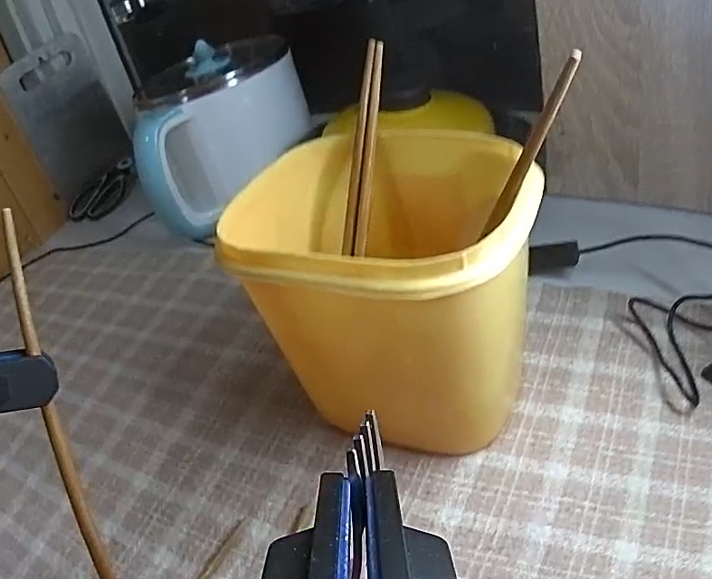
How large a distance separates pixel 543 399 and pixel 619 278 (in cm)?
12.6

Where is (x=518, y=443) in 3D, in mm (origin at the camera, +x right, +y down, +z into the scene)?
(90, 83, 289)

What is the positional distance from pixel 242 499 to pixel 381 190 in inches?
7.64

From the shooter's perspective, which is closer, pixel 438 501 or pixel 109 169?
pixel 438 501

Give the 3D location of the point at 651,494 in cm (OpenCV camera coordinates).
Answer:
(15.3, 10.2, 24.4)

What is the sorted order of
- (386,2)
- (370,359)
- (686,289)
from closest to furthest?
(370,359), (686,289), (386,2)

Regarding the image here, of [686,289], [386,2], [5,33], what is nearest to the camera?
[686,289]

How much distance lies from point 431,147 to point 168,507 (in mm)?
257

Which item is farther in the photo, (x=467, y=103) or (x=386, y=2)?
(x=386, y=2)

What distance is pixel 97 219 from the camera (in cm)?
66.7

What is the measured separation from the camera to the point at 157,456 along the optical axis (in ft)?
1.115

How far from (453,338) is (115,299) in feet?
1.258

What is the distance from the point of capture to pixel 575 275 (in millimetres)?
383

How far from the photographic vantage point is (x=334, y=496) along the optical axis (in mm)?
106

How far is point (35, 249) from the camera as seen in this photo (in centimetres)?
65.5

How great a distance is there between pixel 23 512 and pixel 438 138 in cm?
36.8

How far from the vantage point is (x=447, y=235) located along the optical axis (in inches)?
12.19

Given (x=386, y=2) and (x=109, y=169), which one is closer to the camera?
(x=386, y=2)

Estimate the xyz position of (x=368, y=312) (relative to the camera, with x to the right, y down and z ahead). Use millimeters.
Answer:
(5, 9, 225)

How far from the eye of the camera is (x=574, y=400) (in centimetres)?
30.2

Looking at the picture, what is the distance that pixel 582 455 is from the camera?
273mm

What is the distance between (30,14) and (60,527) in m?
0.678

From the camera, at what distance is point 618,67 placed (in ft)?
1.252
